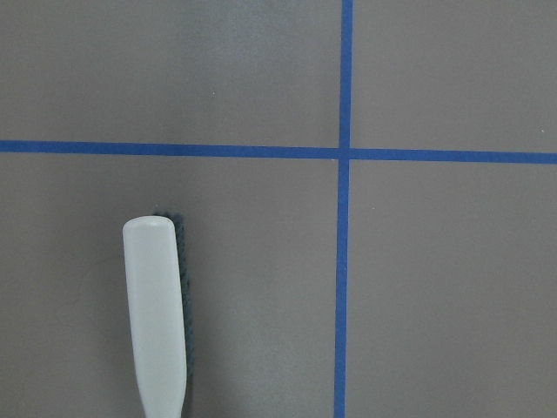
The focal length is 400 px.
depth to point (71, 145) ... 34 centimetres
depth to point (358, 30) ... 36 centimetres
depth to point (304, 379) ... 36 centimetres
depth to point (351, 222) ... 36 centimetres
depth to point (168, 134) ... 35 centimetres
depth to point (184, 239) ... 35 centimetres
